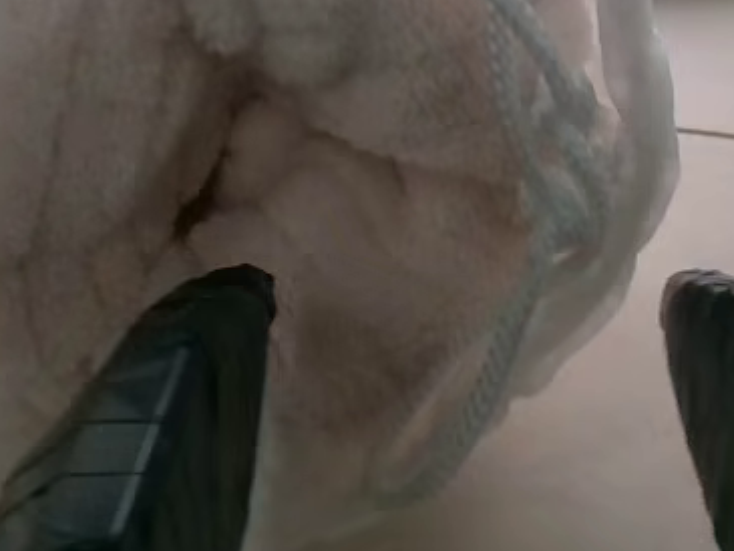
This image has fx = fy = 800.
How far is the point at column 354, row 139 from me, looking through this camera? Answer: Roughly 3.7 in.
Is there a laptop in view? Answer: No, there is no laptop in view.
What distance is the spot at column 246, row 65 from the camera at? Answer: Roughly 3.8 in.
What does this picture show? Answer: A close-up of crumpled, pale, soft-looking material with a greenish-grey braided cord along its right side, seen between two dark gripper fingers above a light surface.
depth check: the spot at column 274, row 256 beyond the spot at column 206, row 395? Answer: Yes.
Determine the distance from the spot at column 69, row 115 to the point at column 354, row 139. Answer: Roughly 1.3 in.
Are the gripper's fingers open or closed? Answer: Open
